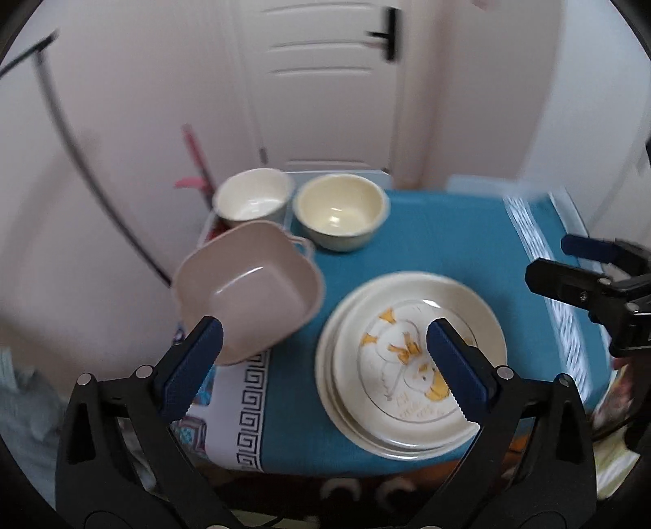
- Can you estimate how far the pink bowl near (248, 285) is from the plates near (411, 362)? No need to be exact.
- Approx. 200 mm.
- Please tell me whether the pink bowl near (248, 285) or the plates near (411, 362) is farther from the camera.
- The pink bowl.
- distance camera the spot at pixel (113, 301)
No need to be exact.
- Approx. 422 mm.
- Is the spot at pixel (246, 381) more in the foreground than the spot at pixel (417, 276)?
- Yes.
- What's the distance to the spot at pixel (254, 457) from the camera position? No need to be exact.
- Approx. 173 mm.
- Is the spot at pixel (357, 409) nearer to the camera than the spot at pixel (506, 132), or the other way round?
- The spot at pixel (357, 409).
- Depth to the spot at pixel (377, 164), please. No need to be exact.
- Approx. 1210 mm.
